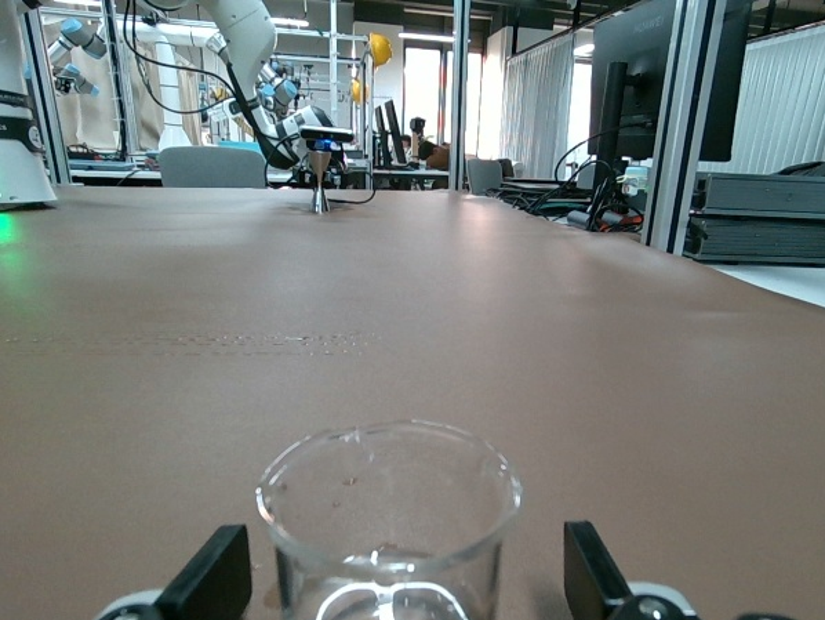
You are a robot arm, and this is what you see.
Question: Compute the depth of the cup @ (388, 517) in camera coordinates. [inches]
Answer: 7

